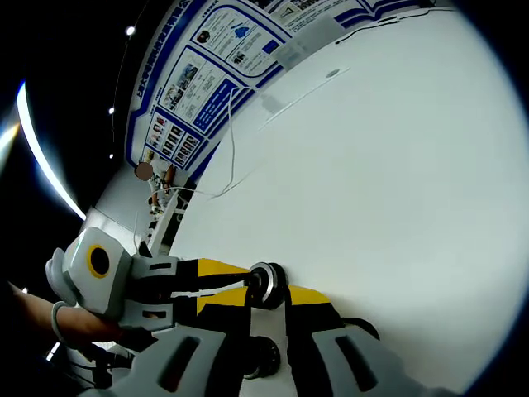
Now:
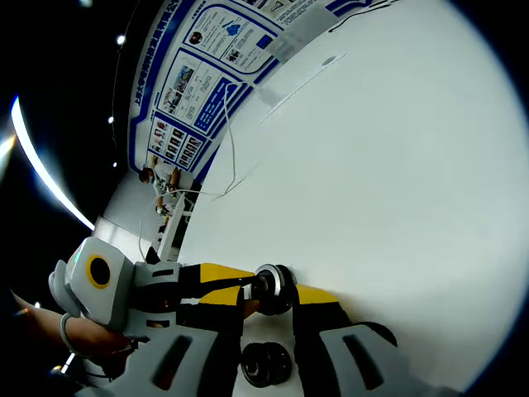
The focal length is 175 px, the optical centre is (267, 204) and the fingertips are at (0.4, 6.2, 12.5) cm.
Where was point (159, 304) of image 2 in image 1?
[155, 296]
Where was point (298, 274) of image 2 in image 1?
[291, 273]
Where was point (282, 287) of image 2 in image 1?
[275, 285]
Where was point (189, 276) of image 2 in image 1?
[187, 270]
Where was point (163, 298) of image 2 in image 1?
[159, 291]
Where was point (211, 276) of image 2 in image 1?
[208, 271]
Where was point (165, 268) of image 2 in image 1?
[163, 261]
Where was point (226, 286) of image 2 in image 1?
[226, 283]
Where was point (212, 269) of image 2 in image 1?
[209, 264]
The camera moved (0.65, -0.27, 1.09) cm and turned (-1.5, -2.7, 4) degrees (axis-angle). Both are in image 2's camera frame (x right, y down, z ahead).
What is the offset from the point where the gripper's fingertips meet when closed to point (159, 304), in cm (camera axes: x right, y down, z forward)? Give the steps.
In image 1: (155, 296)
Lens distortion: too large to triangulate
Depth ≈ 13.2 cm
Right of the camera ≈ -11.1 cm
Down from the camera ≈ 10.2 cm
From the fingertips = (right, down, depth) - fingertips = (-11.1, 10.2, 13.2) - (0.4, 6.2, 12.5) = (-11.5, 4.0, 0.7) cm
Between the fingers? no
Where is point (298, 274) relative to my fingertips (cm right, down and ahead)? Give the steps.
In image 1: (291, 273)
Lens distortion: small
Without the rotation = (291, 273) rotated by (1.5, 2.7, -4) degrees = (304, 266)
Shift in y = 266 - 274 = -8 px, too small to triangulate
Depth ≈ 13.2 cm
Right of the camera ≈ 2.5 cm
Down from the camera ≈ 5.6 cm
From the fingertips = (right, down, depth) - fingertips = (2.5, 5.6, 13.2) - (0.4, 6.2, 12.5) = (2.1, -0.6, 0.7) cm
Between the fingers? maybe
